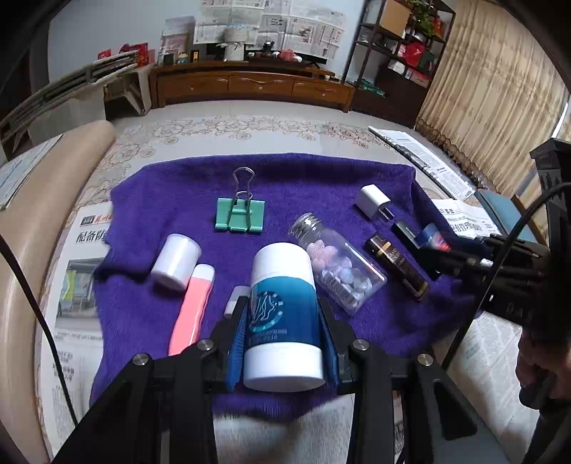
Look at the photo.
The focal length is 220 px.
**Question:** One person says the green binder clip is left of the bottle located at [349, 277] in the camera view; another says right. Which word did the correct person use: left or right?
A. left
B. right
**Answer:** A

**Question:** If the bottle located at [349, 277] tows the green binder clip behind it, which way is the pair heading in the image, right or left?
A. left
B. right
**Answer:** B

